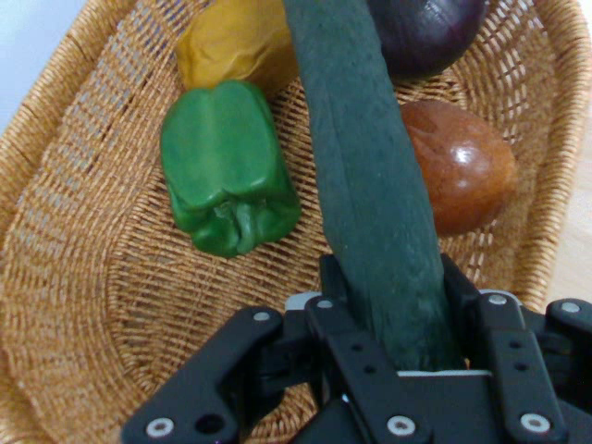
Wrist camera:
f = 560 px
Operator: I need the actual distance from point (432, 34) to the cucumber at (365, 177), not the on-screen one. [metres] Format: JSON
Robot: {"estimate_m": 0.172}
Operator: Say the depth of the cucumber at (365, 177). [metres] Format: JSON
Robot: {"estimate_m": 0.168}
Operator: point (166, 28) vs point (49, 403), which is further away
Format: JSON
Robot: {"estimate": "point (166, 28)"}
Operator: Depth reading at point (225, 210), in metres? Format: JSON
Robot: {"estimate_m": 0.282}
